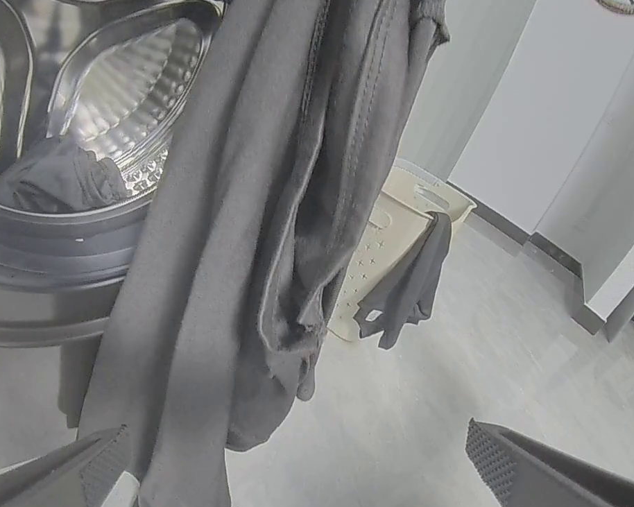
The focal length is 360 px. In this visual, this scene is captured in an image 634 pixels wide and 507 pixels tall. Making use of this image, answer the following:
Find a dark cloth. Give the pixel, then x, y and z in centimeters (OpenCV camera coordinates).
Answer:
(416,279), at (18.0, 4.8, 64.6)

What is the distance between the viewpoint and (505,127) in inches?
83.17

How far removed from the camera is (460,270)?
144.0cm

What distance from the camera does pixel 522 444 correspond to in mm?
79

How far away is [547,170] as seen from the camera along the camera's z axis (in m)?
2.052

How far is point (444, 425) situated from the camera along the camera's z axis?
69.4cm

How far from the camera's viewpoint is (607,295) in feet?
4.649

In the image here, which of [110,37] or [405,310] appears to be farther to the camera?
[405,310]

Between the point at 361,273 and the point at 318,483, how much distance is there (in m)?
0.388

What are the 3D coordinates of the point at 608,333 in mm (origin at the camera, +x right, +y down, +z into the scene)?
(1437, 390, 1485)

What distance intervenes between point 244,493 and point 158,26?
2.199 ft

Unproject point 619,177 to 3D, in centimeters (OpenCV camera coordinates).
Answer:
(195.2, -47.6, 191.1)

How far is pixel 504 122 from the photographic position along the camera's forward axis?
6.919 ft

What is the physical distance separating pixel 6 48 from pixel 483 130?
2.454 m

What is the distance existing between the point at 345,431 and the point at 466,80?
6.193ft

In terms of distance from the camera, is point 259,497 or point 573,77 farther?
point 573,77

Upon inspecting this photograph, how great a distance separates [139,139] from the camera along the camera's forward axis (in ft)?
1.621
